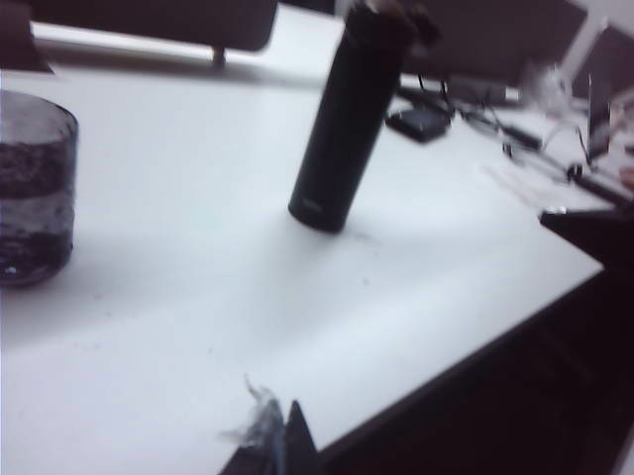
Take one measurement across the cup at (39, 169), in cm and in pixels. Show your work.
True size ≈ 12.0 cm
Endpoints: (39, 97), (39, 282)
Size in the image = 282 - 97 = 185 px
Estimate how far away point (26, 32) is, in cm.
59.4
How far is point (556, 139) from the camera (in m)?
1.31
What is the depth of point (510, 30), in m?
1.33
